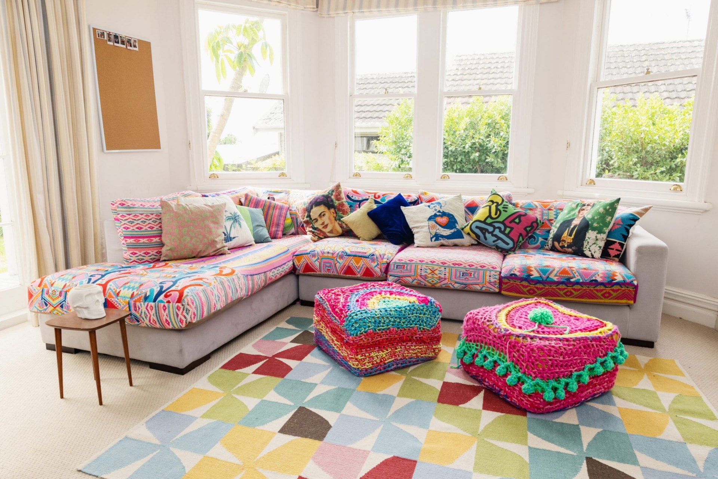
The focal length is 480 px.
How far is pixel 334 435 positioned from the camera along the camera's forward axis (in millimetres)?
2045

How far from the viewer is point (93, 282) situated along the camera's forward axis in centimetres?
263

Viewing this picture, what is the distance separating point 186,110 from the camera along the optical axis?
4.58 m

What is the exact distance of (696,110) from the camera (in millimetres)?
3381

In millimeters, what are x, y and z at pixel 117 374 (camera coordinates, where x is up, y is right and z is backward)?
(-727, -1294, -2594)

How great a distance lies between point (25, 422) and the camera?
2176 mm

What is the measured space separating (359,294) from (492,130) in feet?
8.34

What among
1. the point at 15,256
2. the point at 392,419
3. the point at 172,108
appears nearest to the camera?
the point at 392,419

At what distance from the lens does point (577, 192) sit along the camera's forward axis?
164 inches

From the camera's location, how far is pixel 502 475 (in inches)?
70.7

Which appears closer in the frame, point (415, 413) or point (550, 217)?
point (415, 413)

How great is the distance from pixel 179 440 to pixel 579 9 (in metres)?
4.25

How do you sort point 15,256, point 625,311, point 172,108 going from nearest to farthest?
1. point 625,311
2. point 15,256
3. point 172,108

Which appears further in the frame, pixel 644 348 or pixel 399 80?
pixel 399 80

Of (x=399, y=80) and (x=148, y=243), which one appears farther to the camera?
(x=399, y=80)

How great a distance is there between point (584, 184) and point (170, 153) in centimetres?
378

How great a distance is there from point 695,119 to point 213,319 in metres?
3.50

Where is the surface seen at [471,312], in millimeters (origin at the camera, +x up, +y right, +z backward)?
(-385, 590, -2537)

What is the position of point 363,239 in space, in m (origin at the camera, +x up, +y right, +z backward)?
(0.00, 0.03, -3.82)

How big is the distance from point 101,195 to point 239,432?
265cm

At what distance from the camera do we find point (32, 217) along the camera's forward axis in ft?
10.9

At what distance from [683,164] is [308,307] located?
2.98 m

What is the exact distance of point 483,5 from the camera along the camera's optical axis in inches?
170
